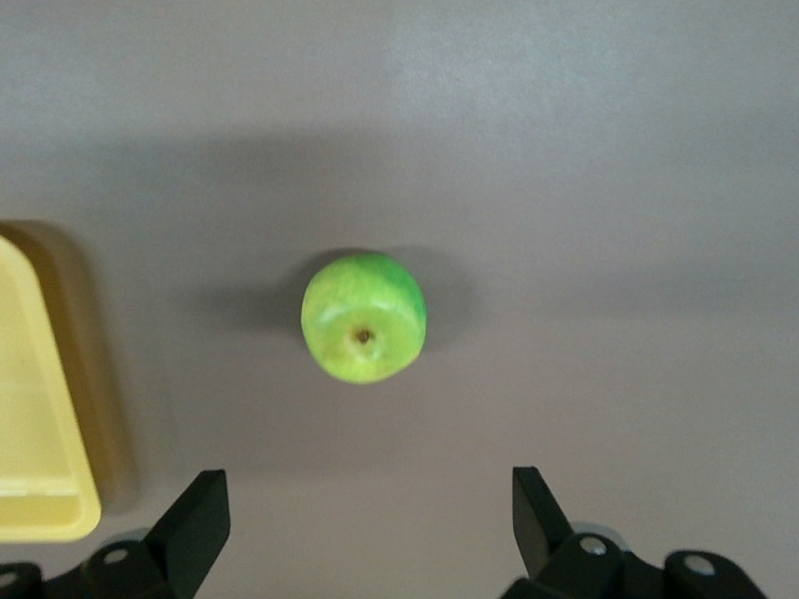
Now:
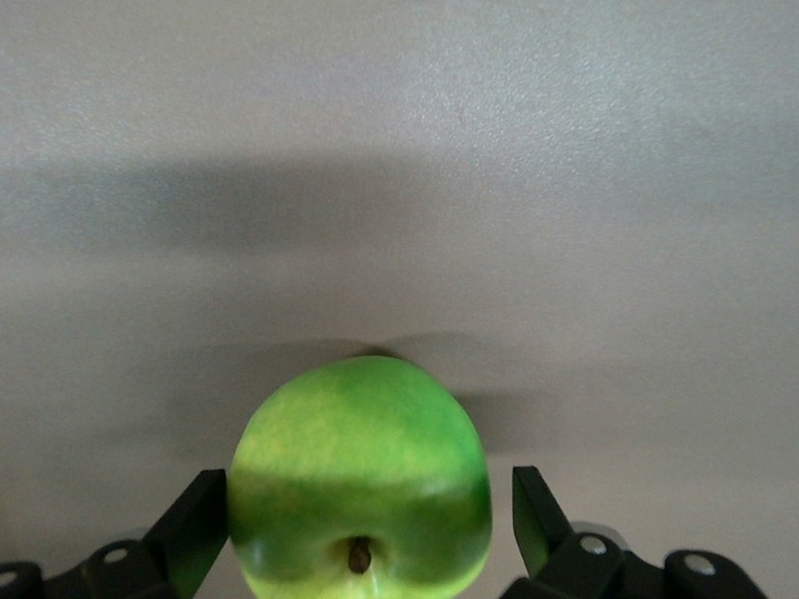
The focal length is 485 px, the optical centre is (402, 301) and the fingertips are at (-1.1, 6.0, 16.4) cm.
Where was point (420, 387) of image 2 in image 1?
[394, 266]
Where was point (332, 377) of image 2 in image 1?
[350, 259]
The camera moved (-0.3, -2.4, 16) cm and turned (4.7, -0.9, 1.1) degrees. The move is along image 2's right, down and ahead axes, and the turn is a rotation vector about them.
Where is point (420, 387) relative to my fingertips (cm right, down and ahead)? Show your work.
Same point in image 1: (394, 266)
Lens distortion: small
Without the rotation = (394, 266) rotated by (-4.7, 0.9, -1.1) degrees = (401, 306)
Disparity in y = 306 - 387 = -81 px
Pixels from centre = 306 - 301 = 5 px
Depth = (focal length × move down - pixels from centre × move ahead) / disparity = (485 × (-2.4) - 5 × 16) / (-81) = (-1164 - 80) / (-81) = -1244 / (-81) = 15.4 cm
Right of the camera = (x - centre x) × depth / focal length = (420 - 402) × 15.4 / 485 = 0.6 cm
Down from the camera = (y - centre y) × depth / focal length = (387 - 301) × 15.4 / 485 = 2.7 cm
Offset = (right, down, depth) - fingertips = (0.6, 2.7, 15.4) - (-1.1, 6.0, 16.4) = (1.7, -3.3, -1.0) cm
Between the fingers? no
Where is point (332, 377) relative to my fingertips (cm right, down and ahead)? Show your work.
Same point in image 1: (350, 259)
Lens distortion: small
Without the rotation = (350, 259) rotated by (-4.7, 0.9, -1.1) degrees = (357, 300)
Disparity in y = 300 - 377 = -77 px
Pixels from centre = 300 - 301 = -1 px
Depth = (focal length × move down - pixels from centre × move ahead) / disparity = (485 × (-2.4) - (-1) × 16) / (-77) = (-1164 - (-16)) / (-77) = -1148 / (-77) = 14.9 cm
Right of the camera = (x - centre x) × depth / focal length = (332 - 402) × 14.9 / 485 = -2.2 cm
Down from the camera = (y - centre y) × depth / focal length = (377 - 301) × 14.9 / 485 = 2.3 cm
Offset = (right, down, depth) - fingertips = (-2.2, 2.3, 14.9) - (-1.1, 6.0, 16.4) = (-1.1, -3.7, -1.5) cm
Between the fingers? no
